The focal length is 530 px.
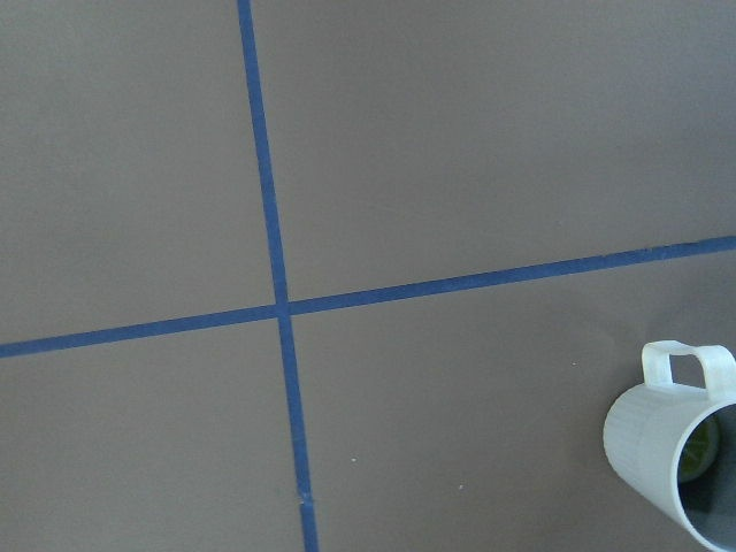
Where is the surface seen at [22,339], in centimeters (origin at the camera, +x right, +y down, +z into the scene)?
(-25.6, 4.5, 39.5)

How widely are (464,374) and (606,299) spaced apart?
0.384ft

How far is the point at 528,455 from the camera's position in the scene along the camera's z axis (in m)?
0.384

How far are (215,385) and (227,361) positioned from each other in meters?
0.019

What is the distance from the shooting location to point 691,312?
0.387 metres

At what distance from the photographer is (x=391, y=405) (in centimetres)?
38.8

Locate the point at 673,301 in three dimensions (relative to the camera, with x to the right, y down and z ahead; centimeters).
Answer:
(22.1, 1.6, 38.7)

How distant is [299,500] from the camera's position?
1.260ft

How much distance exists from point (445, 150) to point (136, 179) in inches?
9.15

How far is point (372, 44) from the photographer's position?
404mm

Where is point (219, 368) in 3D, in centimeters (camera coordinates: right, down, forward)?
(-10.9, 6.5, 39.1)

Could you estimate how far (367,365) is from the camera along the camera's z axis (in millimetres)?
390

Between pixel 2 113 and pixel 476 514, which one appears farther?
pixel 2 113

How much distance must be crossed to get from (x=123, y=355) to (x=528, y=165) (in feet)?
1.082

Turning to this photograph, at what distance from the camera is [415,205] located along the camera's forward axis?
1.300 ft

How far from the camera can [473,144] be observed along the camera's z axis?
39.8 cm

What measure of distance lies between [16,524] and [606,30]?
568mm

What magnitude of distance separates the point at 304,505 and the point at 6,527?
219 mm

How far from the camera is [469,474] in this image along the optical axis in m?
0.384
